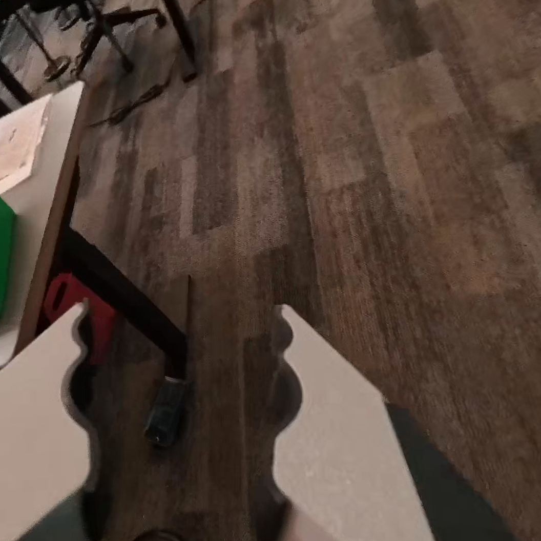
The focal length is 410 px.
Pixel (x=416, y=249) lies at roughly 130 cm from the camera.
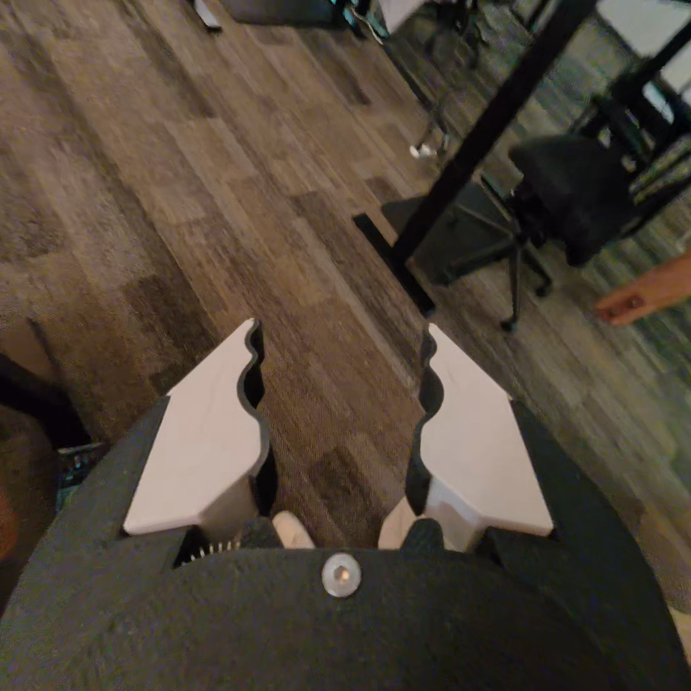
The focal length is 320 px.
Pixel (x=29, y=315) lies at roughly 95 cm from the camera.
